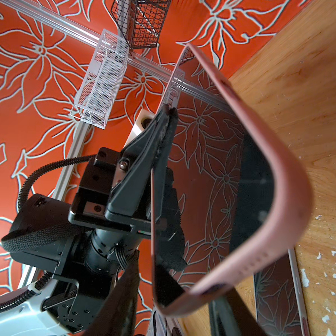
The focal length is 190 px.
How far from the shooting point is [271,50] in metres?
0.455

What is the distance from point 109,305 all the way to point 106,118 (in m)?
0.647

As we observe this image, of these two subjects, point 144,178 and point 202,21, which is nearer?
point 144,178

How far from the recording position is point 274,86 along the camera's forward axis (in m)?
0.400

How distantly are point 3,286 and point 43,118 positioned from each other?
1.641 feet

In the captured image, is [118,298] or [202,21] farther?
[202,21]

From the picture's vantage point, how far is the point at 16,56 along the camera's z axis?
64.5cm

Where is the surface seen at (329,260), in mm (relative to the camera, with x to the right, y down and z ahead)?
(187, 100, 215)

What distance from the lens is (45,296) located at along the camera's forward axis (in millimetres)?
233

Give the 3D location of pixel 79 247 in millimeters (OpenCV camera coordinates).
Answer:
(-102, 86, 225)

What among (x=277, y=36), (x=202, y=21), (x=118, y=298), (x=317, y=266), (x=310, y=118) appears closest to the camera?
(x=118, y=298)

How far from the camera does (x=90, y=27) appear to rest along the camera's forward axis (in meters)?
0.675

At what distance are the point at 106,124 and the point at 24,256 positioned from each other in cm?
55.7

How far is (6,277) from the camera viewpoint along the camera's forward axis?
59.4 cm

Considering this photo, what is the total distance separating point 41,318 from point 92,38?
2.590 ft

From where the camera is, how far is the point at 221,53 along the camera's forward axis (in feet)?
1.973

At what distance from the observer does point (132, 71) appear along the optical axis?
2.467 ft

